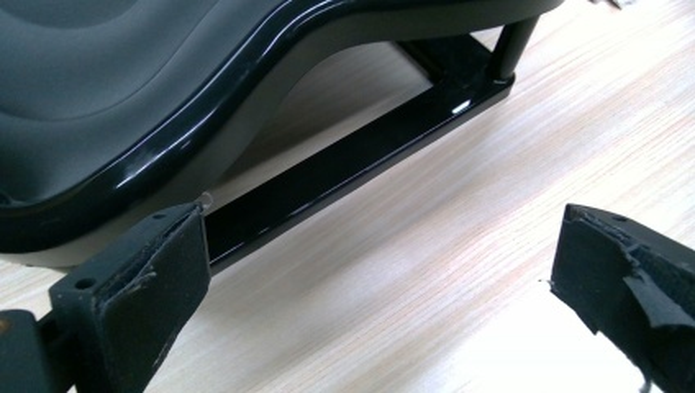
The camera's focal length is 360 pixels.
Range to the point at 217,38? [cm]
Close to 12.0 cm.
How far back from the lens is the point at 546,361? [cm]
The point at 546,361 sits about 17.0 cm away.
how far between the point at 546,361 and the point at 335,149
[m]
roughly 0.157 m
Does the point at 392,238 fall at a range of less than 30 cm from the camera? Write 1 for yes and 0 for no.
1
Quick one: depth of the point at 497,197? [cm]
The camera is 20.9 cm from the point at 497,197.
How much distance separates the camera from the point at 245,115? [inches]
It's 4.5 in away.
